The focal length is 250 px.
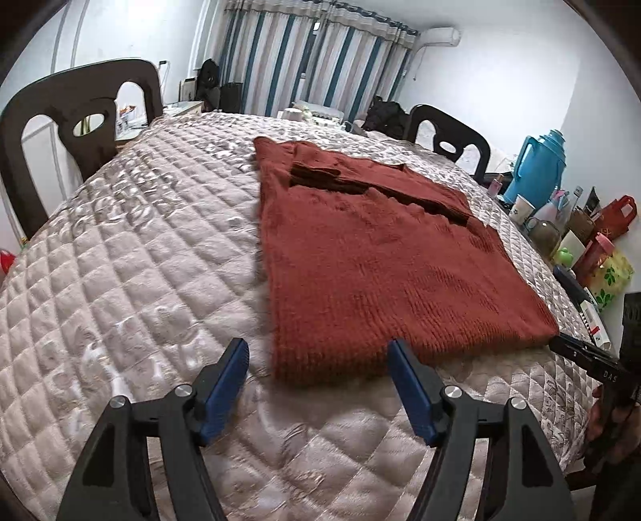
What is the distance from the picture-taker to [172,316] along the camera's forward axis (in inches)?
4.97

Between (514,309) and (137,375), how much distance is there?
0.33 m

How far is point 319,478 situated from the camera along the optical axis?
0.09 m

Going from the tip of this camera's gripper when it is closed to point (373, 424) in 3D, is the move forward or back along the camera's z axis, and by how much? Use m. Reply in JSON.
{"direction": "back", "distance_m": 0.019}

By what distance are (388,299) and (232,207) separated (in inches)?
6.19

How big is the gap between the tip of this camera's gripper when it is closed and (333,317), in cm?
2.0

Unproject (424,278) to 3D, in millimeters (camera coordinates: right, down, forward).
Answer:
(91, 2, 195)

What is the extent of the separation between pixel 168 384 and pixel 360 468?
0.10 meters

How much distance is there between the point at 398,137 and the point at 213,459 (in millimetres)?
3382

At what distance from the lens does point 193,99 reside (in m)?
2.43

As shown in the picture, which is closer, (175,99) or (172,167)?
(172,167)

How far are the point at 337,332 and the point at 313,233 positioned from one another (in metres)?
0.09

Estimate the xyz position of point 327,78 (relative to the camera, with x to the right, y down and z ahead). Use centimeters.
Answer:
(17.2, -320.2, 305.5)

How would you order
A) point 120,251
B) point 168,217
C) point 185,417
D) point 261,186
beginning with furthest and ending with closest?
point 261,186 → point 168,217 → point 120,251 → point 185,417

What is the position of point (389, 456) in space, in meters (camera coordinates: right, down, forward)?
(0.038, 0.094, 0.099)

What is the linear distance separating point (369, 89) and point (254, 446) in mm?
4566

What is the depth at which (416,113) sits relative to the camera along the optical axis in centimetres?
60.3

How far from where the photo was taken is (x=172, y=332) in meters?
0.12

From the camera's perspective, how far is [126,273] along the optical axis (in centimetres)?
13.5

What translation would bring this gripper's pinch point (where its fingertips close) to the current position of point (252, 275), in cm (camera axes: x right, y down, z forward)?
(-4.3, -3.5, 3.4)

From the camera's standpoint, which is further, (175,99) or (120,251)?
(175,99)

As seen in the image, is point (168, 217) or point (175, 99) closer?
point (168, 217)

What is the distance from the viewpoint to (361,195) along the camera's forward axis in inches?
10.51

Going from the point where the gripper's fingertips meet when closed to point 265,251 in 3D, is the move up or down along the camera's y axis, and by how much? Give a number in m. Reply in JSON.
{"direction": "up", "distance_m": 0.052}

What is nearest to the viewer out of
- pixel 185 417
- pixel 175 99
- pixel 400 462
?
pixel 185 417

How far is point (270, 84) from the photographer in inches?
119.35

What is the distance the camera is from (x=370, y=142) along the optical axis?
1.837 feet
